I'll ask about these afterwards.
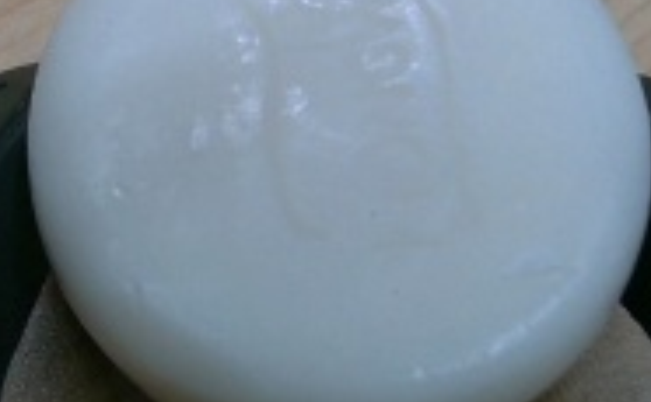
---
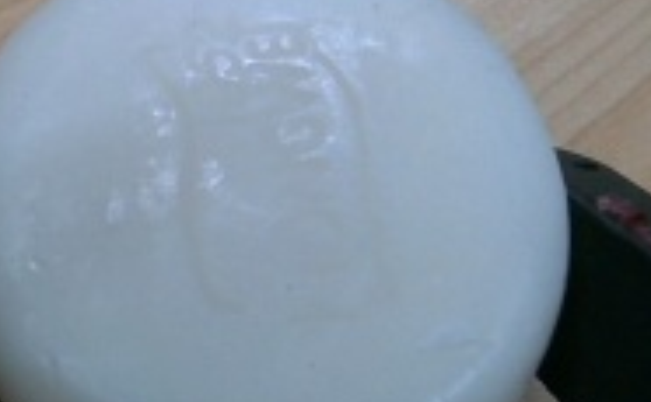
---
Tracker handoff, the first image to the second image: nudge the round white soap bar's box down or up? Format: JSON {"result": "down"}
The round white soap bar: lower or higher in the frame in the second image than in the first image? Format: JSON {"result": "lower"}
